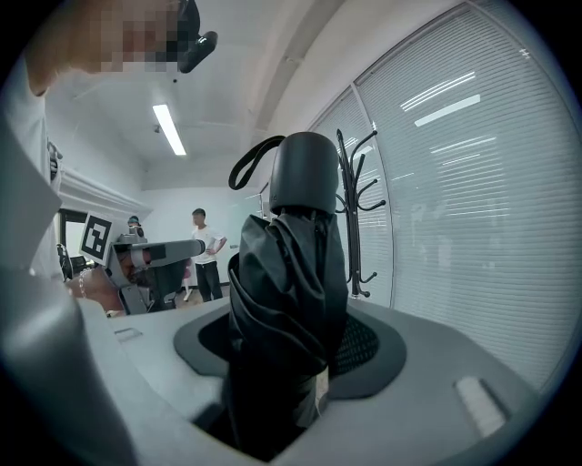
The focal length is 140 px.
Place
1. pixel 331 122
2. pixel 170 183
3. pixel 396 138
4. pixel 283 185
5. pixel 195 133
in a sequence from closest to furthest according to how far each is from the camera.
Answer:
pixel 283 185, pixel 396 138, pixel 331 122, pixel 195 133, pixel 170 183

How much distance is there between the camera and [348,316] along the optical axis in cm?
7.3

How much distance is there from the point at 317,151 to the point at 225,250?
3588 millimetres

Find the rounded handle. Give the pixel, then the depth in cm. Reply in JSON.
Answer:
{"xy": [306, 173], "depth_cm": 8.9}

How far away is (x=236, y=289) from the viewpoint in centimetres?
7.3

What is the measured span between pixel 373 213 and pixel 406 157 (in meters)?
0.383

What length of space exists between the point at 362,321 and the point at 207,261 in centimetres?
279.5

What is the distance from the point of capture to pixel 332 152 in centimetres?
9.5

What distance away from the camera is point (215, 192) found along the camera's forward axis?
10.496 feet

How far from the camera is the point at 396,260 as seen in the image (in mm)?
663

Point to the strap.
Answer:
[246,162]

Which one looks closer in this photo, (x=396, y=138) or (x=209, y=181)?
(x=396, y=138)

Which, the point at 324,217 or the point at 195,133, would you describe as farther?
the point at 195,133

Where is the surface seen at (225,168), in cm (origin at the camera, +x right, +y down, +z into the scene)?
(-171.1, -163.5, 325.4)

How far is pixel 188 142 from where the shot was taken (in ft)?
7.396

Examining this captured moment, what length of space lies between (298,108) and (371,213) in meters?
1.673

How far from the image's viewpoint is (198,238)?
7.370ft

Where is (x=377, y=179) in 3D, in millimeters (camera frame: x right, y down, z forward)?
(532, -312, 732)

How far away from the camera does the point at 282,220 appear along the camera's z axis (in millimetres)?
82
